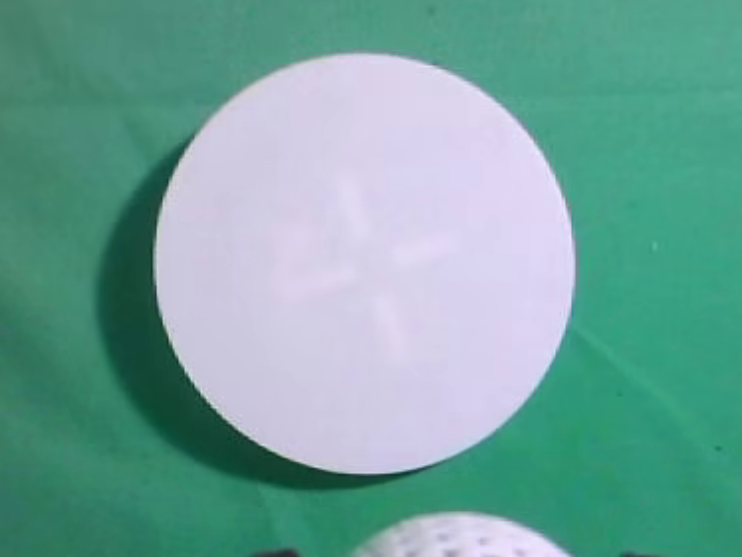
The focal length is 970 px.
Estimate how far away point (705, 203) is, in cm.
27.9
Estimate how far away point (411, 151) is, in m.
0.28
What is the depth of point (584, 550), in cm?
28.2
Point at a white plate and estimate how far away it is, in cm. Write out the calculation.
Position in the image: (366, 254)
Endpoints: (216, 114), (513, 412)
Apparent size = √((513 − 216)² + (412 − 114)²) = 421 px
Actual size ≈ 11.7 cm
Distance = focal length × actual size / apparent size = 970 × 11.7 / 421 = 27.0 cm
